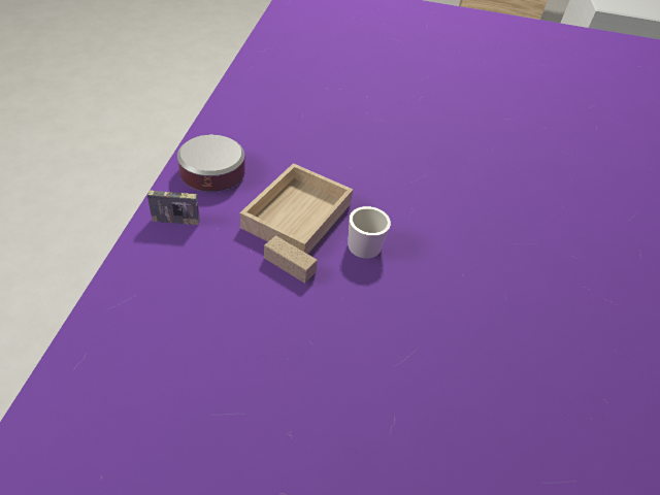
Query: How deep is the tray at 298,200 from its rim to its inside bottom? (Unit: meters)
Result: 0.020 m
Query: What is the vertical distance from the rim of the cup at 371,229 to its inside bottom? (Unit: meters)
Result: 0.040 m
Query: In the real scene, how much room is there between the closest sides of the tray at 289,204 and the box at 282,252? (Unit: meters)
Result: 0.004 m
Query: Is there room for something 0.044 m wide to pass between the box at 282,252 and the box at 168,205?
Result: yes
